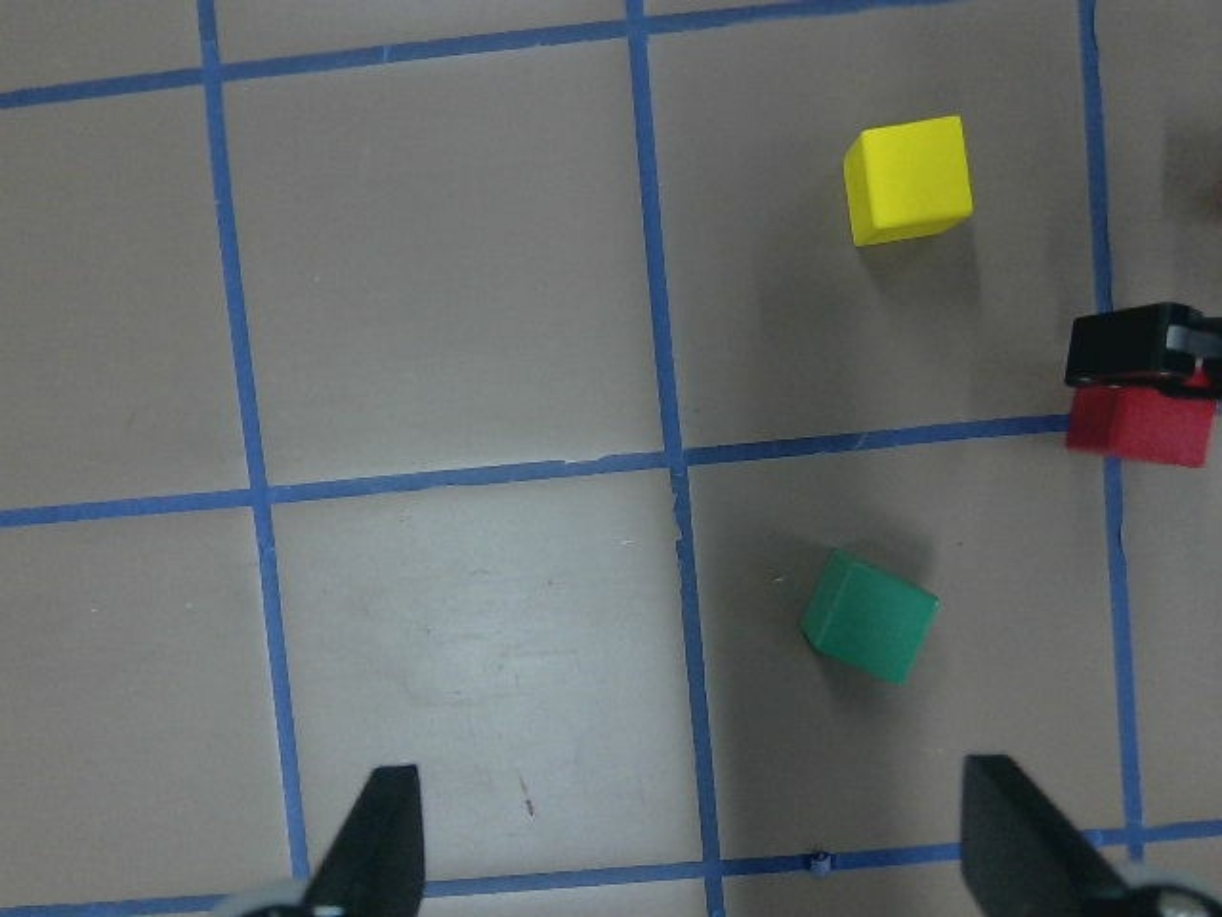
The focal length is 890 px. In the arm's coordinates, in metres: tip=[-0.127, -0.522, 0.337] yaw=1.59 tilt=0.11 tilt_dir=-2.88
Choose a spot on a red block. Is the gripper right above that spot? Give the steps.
Red block: pixel (1142, 425)
Spot straight below the gripper: (659, 558)
Offset right in the picture ≈ 0.239 m
Offset up in the picture ≈ 0.067 m
Picture right, in the arm's axes = (cos(yaw), sin(yaw)) = (cos(1.59), sin(1.59)) = (-0.019, 1.000)
Picture up, in the arm's axes = (-sin(yaw), cos(yaw)) = (-1.000, -0.019)
Move = offset right · picture right + offset up · picture up = 0.239 · (-0.019, 1.000) + 0.067 · (-1.000, -0.019) = (-0.072, 0.238) m
Goal = tip + move = (-0.127, -0.522) + (-0.072, 0.238) = (-0.199, -0.284) m
Distance to move = √((-0.072)² + 0.238²) = 0.249 m
Lined up (within 0.02 m)? 0.249 ≥ 0.02, so no
